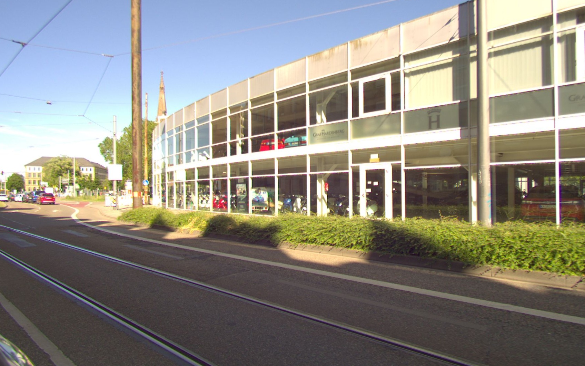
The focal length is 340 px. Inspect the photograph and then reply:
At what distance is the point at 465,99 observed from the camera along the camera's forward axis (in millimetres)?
10909

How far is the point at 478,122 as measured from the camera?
10589 mm

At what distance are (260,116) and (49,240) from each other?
1419 centimetres

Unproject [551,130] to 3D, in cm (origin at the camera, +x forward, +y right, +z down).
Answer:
(989, 739, -146)

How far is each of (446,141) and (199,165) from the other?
593 inches

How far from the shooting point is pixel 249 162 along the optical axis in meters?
17.9

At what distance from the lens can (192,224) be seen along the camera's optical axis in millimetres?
12629

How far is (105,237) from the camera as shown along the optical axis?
35.6 feet

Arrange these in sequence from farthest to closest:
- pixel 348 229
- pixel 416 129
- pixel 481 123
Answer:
pixel 416 129
pixel 481 123
pixel 348 229

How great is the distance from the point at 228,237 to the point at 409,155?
24.5 feet

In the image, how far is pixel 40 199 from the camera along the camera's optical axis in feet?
158

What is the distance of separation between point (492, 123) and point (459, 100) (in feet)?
4.09

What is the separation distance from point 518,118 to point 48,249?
519 inches

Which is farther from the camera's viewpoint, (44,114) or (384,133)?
(44,114)

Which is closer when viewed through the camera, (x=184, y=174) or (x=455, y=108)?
(x=455, y=108)

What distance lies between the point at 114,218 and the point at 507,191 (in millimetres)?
18969

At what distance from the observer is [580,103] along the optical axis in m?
9.06

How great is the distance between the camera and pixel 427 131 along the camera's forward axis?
11.6 metres

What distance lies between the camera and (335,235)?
8181mm

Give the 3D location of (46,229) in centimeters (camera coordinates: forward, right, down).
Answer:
(1364, -981, 179)

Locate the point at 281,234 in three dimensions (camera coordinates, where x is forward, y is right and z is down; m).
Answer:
(9.32, -0.31, 1.35)

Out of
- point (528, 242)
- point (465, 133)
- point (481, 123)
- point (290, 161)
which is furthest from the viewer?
point (290, 161)

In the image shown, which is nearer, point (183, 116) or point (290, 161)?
point (290, 161)
